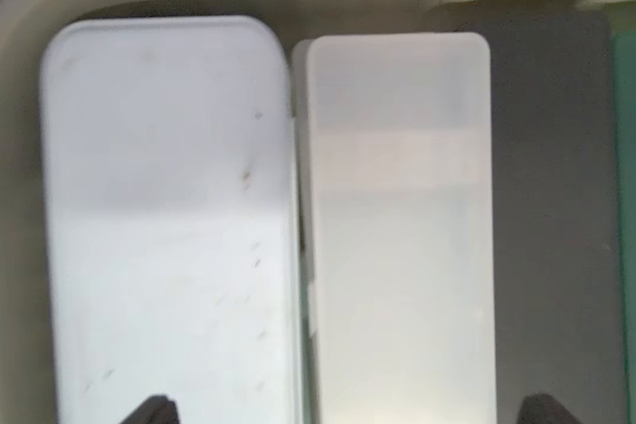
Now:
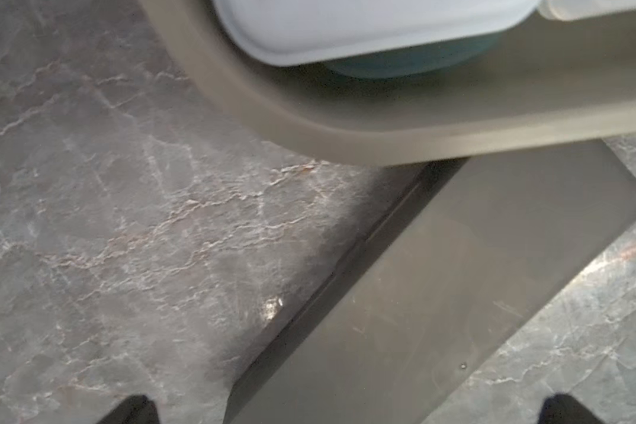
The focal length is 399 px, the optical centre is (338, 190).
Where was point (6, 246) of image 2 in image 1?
out of view
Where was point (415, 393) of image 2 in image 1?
out of view
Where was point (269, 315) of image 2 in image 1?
out of view
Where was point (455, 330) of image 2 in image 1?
out of view
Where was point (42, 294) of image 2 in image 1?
out of view
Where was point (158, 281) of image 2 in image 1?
out of view
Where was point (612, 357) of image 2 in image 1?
out of view
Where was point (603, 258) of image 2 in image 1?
out of view
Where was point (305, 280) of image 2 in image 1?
out of view
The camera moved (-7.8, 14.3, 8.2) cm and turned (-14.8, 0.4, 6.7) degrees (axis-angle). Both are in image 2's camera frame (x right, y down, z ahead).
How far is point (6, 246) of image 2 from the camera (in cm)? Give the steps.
Same point in image 1: out of view, so can't triangulate
Estimated depth ~ 17.8 cm
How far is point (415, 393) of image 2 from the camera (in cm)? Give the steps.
Same point in image 1: out of view, so can't triangulate
Estimated depth ~ 17.5 cm
